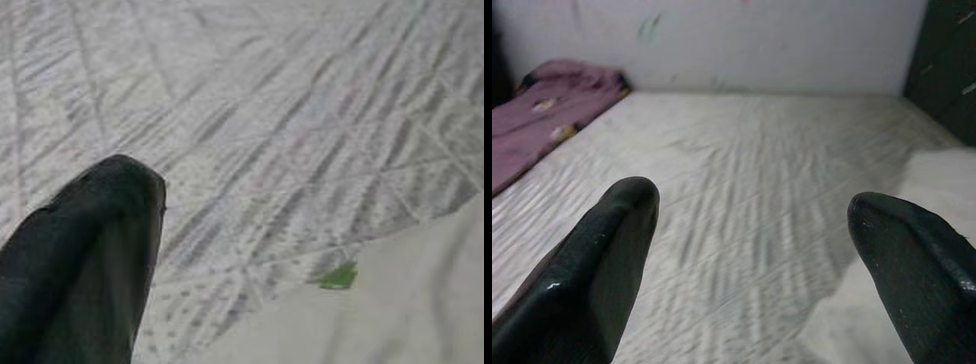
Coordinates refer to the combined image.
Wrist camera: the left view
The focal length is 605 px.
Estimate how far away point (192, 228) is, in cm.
61.9
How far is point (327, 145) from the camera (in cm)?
74.4
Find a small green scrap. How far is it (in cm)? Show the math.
Position in the image: (337, 275)
Edge pixels: (324, 287), (357, 269)
Apparent span = sqrt((357 - 324)^2 + (287 - 269)^2) = 38 px
Physical span: about 2.7 cm
Distance from the camera = focal length * physical span / apparent span = 605 * 2.7 / 38 = 43.0 cm
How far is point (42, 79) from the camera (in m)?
0.83
